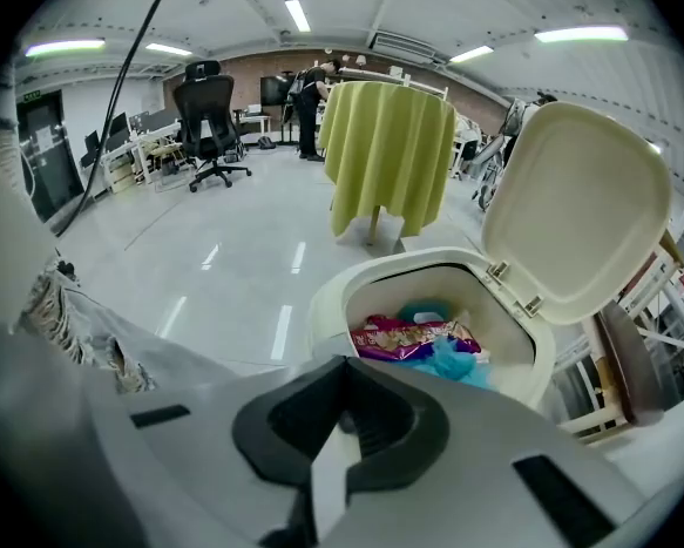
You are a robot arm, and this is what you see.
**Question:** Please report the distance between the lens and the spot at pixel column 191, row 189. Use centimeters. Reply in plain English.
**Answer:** About 133.7 cm.

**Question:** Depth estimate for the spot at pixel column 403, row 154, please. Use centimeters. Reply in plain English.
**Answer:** Looks like 57.2 cm.

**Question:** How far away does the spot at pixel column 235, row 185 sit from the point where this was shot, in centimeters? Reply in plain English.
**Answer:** Looks like 148.1 cm.

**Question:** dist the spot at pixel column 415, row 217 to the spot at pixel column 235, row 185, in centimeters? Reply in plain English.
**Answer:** About 166.6 cm apart.

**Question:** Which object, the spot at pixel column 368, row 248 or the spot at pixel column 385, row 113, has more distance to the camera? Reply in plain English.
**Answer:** That would be the spot at pixel column 368, row 248.

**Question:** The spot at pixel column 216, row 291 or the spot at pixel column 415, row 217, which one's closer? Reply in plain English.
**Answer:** The spot at pixel column 216, row 291 sits closer.

